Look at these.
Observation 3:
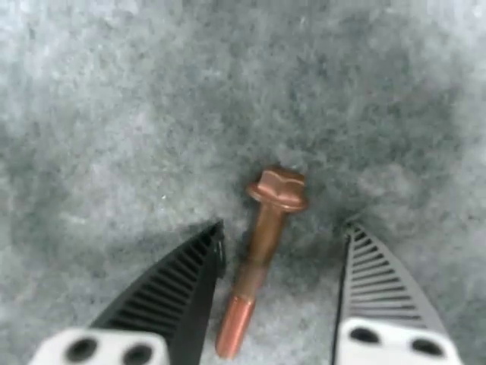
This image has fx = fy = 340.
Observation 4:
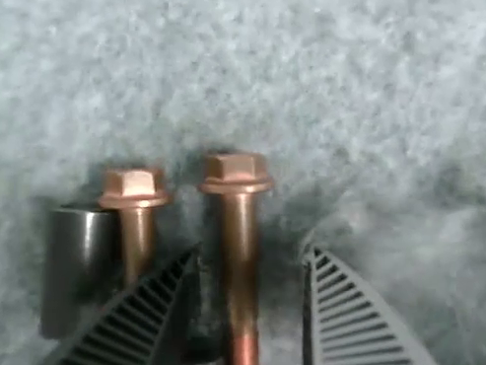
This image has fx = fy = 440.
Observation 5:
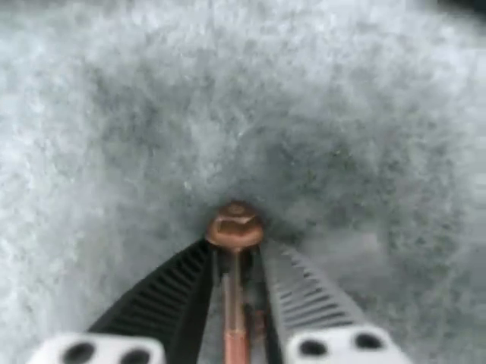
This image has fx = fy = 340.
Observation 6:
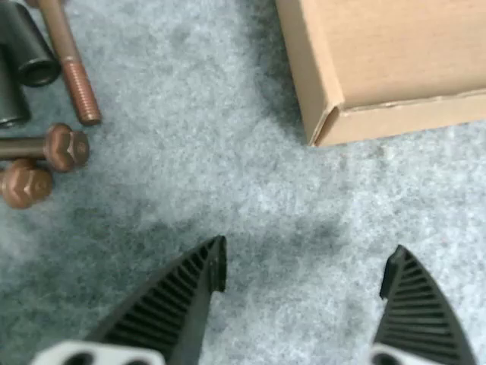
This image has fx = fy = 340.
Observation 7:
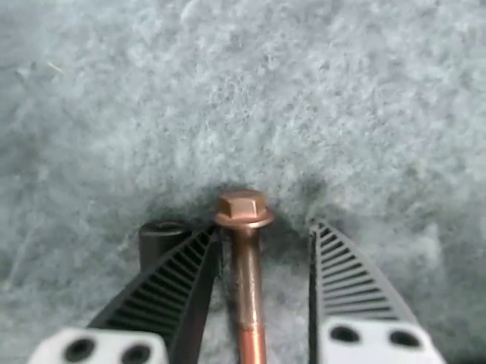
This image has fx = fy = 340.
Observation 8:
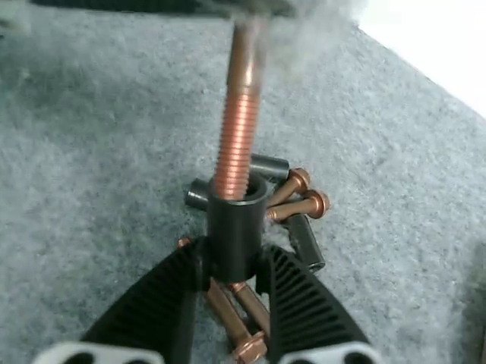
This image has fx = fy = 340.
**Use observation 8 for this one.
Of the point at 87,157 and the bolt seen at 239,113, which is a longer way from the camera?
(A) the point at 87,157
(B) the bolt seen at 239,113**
(A)

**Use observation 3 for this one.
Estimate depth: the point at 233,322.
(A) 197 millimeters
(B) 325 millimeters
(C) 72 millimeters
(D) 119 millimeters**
(D)

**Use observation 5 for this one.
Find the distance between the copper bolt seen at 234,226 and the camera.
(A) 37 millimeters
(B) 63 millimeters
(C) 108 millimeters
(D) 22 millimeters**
(C)

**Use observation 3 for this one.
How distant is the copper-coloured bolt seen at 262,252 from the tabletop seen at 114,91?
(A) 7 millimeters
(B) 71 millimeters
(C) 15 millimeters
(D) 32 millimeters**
(B)

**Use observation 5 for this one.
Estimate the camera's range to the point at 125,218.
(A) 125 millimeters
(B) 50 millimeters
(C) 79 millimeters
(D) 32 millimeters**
(A)

